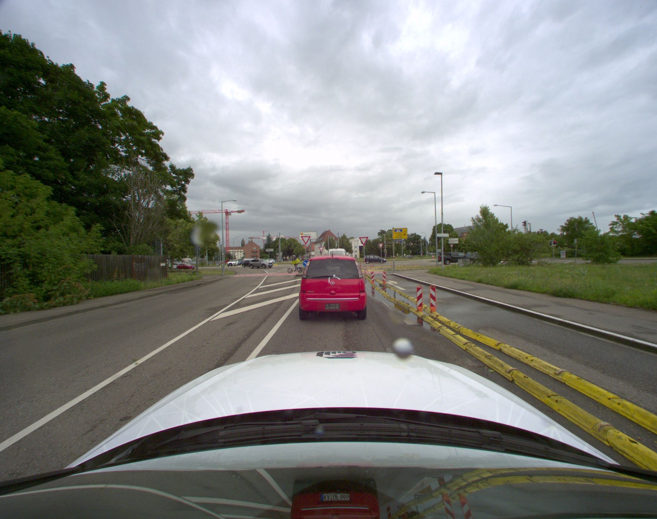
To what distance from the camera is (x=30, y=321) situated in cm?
697

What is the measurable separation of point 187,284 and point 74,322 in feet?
33.5

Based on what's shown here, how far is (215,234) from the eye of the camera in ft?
117

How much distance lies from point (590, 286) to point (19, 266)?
66.1 feet

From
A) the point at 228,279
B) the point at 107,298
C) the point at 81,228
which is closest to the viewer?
the point at 107,298

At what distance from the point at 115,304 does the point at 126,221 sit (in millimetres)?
8591

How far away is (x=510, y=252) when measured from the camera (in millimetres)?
22903

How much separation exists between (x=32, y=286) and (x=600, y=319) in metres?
17.3

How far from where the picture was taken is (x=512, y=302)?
740cm

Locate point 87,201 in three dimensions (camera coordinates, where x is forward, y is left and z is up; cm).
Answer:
(1501, 1499, 341)

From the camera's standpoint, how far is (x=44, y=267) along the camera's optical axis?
948 cm

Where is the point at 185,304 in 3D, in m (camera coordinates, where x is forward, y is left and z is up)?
(9.28, 5.55, -1.72)

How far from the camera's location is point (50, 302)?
8687 millimetres

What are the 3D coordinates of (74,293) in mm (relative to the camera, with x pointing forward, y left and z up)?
(9779, 10274, -1374)

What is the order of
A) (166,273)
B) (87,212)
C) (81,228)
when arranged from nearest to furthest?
(81,228) → (87,212) → (166,273)

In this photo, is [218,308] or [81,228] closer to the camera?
[218,308]

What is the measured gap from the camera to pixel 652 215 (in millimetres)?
41227

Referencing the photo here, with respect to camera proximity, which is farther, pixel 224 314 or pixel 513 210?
pixel 513 210

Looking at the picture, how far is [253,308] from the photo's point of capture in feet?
25.4

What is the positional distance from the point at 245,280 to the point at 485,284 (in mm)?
15686

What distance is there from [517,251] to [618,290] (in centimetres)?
1824

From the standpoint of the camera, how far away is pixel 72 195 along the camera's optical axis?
14822mm

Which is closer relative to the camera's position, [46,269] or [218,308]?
[218,308]
